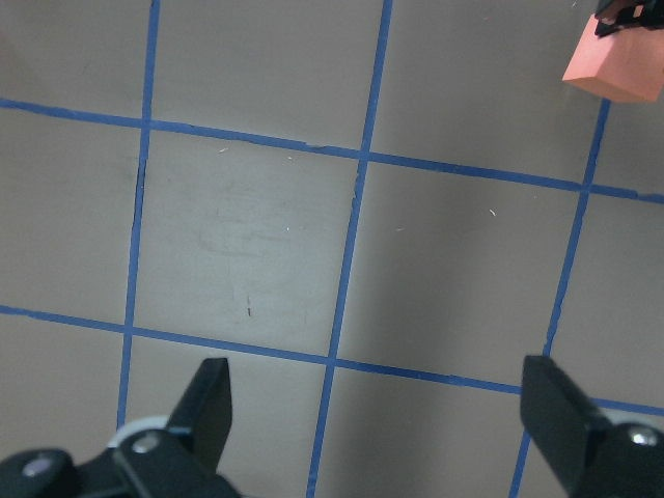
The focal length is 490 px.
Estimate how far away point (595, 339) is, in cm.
54.6
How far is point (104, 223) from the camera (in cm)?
54.7
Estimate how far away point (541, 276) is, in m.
0.54
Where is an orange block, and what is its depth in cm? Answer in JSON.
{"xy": [618, 66], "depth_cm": 41.8}
